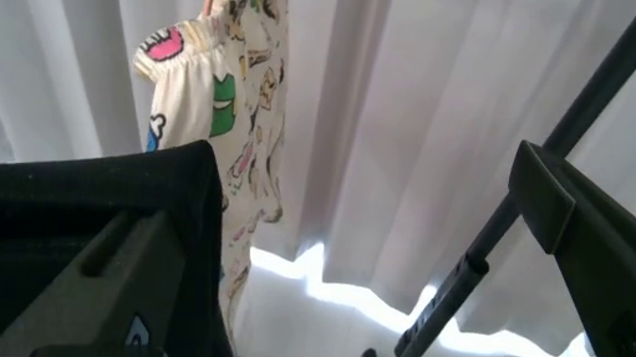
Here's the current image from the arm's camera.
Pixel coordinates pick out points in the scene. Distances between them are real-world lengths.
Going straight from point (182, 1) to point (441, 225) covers 0.82 meters.
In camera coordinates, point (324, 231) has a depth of 1.17 meters.
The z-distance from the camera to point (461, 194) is 1.00 meters.
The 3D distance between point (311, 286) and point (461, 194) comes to 0.51 meters.
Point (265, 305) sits 1.14 meters from the camera.
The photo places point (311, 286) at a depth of 1.20 meters.
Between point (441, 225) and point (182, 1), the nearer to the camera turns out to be point (182, 1).
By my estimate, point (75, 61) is 0.98 meters from the camera.
